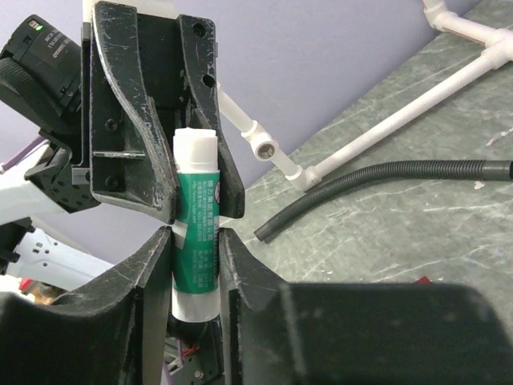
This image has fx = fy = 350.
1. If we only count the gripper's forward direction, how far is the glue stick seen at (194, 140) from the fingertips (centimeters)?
Around 1.8cm
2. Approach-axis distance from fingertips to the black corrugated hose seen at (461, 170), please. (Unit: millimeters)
Around 229mm
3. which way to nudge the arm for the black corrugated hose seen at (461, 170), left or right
Right
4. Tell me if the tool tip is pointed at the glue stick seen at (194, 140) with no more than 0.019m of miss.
No
